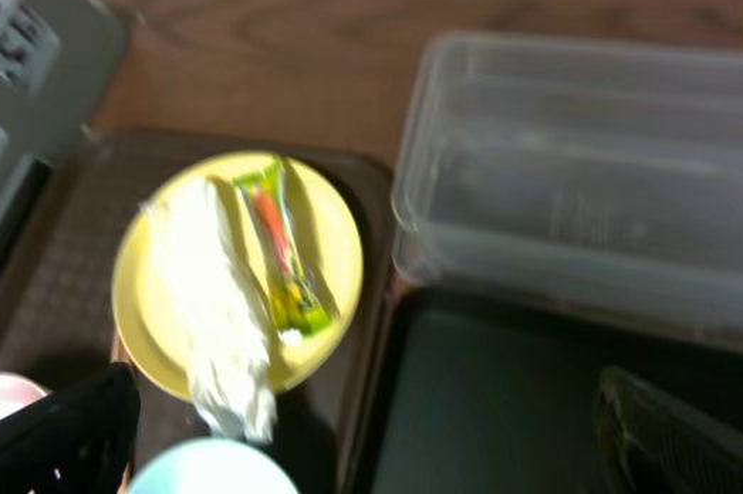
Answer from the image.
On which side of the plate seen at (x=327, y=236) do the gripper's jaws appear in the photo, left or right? right
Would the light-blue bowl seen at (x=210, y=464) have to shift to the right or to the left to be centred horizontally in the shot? right
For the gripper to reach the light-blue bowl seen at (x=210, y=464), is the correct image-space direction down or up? down
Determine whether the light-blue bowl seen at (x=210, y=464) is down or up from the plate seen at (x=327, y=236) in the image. down
